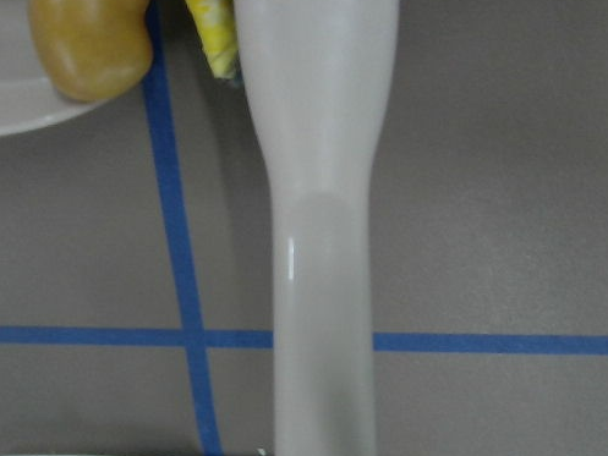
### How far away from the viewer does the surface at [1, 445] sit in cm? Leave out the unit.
30.0

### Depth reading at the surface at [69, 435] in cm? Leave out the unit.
29.3

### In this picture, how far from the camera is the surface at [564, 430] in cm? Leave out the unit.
26.9

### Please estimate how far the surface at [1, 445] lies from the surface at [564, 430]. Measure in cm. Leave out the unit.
28.6

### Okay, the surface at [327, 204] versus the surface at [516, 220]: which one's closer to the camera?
surface at [327, 204]

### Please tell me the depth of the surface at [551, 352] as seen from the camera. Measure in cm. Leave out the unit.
24.9

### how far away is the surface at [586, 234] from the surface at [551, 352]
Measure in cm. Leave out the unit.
5.8

